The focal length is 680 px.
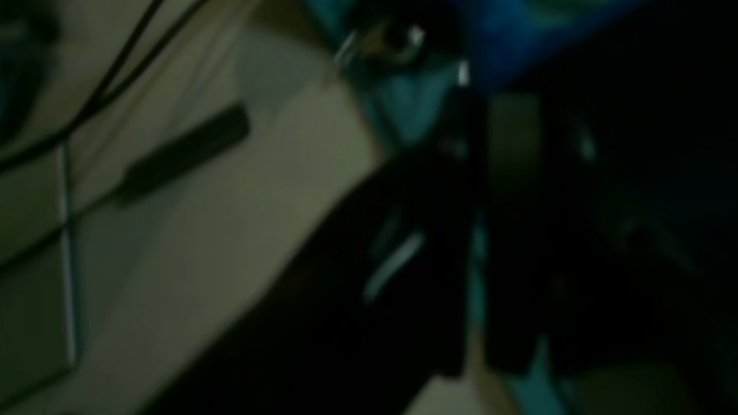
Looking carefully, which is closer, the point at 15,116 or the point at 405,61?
the point at 405,61

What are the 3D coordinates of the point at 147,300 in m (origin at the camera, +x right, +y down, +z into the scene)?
(-0.162, 0.070, 0.564)

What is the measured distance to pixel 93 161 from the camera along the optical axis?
25.36 inches

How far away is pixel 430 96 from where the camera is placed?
0.48m

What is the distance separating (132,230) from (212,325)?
0.405 ft

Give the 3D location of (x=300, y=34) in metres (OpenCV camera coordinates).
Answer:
(-0.051, -0.139, 0.563)

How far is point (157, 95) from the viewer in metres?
0.63

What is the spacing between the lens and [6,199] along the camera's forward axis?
0.68 meters

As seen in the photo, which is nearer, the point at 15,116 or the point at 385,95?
the point at 385,95

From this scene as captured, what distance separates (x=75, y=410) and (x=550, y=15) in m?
0.46

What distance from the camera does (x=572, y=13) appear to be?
44.2cm

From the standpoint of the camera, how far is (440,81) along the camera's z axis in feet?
1.58

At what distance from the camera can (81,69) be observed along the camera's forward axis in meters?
0.69

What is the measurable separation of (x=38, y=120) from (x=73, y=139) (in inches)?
2.28

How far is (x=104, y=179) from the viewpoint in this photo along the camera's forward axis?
0.63 meters

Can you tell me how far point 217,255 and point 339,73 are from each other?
16.4 cm

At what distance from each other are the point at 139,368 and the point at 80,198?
0.17m

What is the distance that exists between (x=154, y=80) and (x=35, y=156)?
13.3 cm

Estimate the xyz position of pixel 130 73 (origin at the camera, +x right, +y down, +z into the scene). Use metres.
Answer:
(-0.205, -0.120, 0.654)

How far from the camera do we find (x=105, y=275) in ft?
1.95
